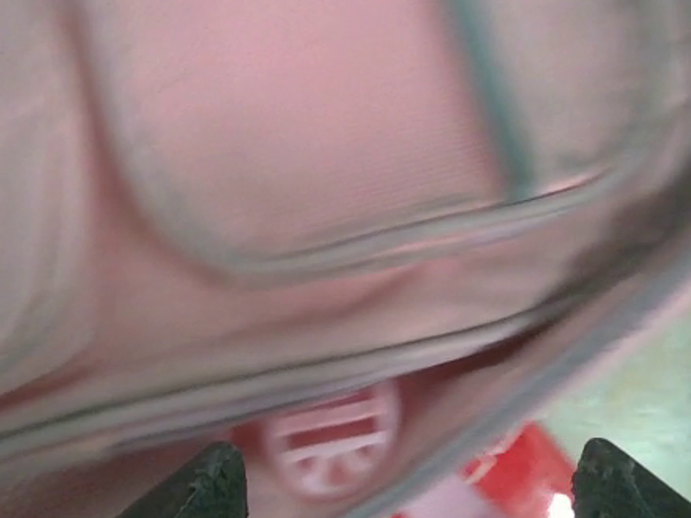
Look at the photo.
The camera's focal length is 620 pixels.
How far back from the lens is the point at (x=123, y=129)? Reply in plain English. The range from the camera to the point at (x=123, y=129) is 17.7 centimetres.
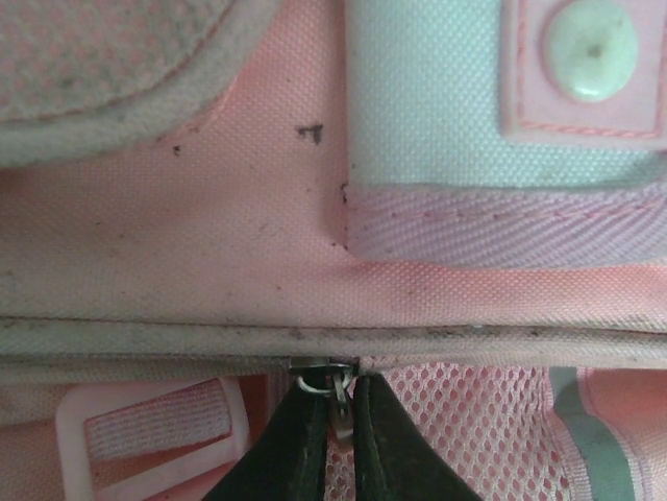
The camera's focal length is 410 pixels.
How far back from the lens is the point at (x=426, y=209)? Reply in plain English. The range from the camera to the point at (x=426, y=209) is 8.1 centimetres.
